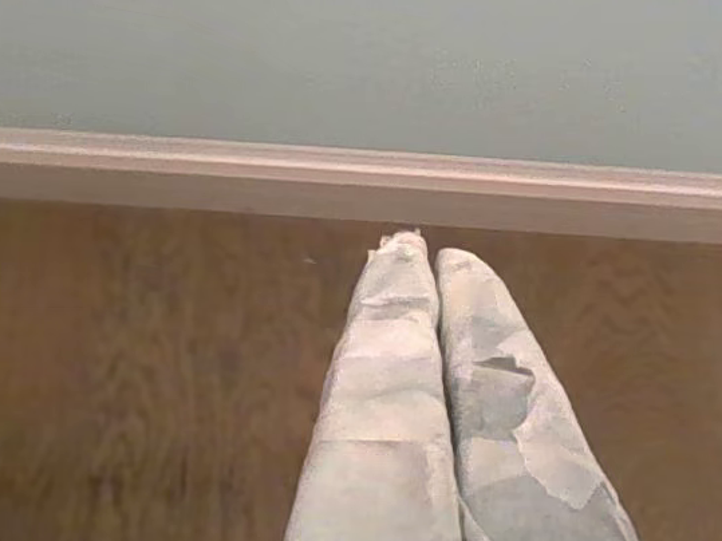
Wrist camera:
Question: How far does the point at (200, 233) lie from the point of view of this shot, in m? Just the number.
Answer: 0.830

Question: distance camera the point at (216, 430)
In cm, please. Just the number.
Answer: 74.0

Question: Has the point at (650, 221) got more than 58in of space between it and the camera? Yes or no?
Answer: no

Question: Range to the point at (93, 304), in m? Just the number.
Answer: 0.788

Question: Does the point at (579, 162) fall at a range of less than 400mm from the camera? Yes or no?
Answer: no

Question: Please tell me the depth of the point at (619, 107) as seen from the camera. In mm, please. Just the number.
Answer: 708

